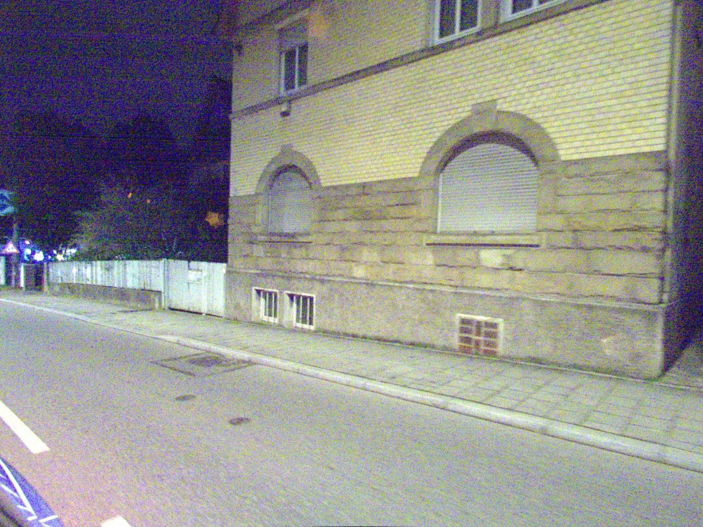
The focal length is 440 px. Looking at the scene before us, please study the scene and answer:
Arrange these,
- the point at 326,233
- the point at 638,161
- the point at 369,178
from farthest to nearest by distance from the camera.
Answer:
the point at 326,233
the point at 369,178
the point at 638,161

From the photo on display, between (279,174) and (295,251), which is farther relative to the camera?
(279,174)

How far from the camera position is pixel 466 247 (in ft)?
22.0

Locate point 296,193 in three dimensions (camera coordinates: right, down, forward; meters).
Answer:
(-1.22, -1.50, 9.75)

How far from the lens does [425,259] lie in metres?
7.21

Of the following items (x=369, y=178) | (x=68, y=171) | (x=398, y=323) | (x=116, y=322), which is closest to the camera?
(x=398, y=323)

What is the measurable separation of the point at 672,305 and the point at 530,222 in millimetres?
1995

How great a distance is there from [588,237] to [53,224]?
32.6 meters

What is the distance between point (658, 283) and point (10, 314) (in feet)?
55.9

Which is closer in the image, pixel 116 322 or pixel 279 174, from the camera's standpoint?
pixel 279 174

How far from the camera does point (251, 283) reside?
34.2 feet

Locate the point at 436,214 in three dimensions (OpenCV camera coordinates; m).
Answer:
(1.41, -0.78, 7.23)

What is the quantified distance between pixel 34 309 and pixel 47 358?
1021cm

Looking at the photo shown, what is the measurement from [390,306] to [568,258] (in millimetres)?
3004

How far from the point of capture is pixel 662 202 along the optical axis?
5.01 m

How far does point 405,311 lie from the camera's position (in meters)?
7.41

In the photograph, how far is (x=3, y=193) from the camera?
1159 inches

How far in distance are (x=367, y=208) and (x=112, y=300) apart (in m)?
12.3

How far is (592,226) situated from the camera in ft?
18.1

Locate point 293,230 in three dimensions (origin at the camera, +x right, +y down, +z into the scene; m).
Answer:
(-1.28, -0.71, 9.80)

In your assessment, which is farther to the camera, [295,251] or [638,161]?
[295,251]

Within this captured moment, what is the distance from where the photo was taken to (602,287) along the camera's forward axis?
5.43 m

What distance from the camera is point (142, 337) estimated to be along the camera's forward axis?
362 inches
